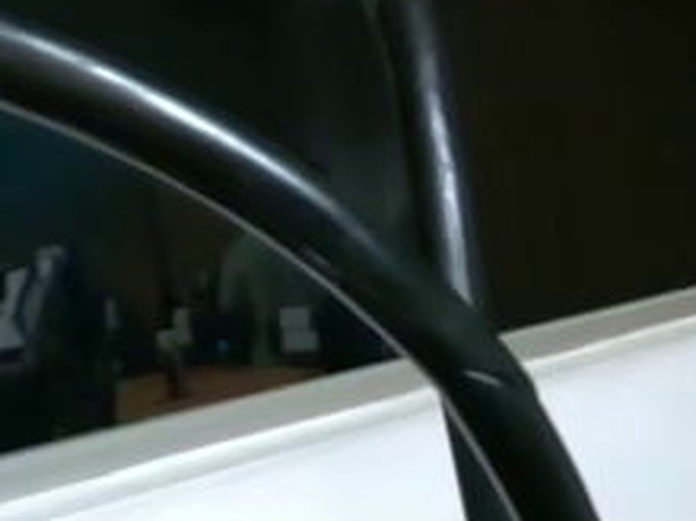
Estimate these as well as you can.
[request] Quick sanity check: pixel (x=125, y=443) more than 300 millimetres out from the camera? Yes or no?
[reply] yes
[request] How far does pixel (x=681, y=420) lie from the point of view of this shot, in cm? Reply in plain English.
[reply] Relative to the camera, pixel (x=681, y=420) sits at a depth of 74 centimetres.
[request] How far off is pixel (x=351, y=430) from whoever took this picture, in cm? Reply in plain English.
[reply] The range from the camera to pixel (x=351, y=430) is 60 centimetres.
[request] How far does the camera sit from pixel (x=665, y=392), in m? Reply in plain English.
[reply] The camera sees pixel (x=665, y=392) at a depth of 0.73 metres.
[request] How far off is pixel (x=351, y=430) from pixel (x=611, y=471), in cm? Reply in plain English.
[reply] The estimated distance from pixel (x=351, y=430) to pixel (x=611, y=471) is 21 centimetres.
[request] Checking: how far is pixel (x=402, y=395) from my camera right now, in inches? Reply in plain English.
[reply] Looking through the camera, pixel (x=402, y=395) is about 24 inches away.
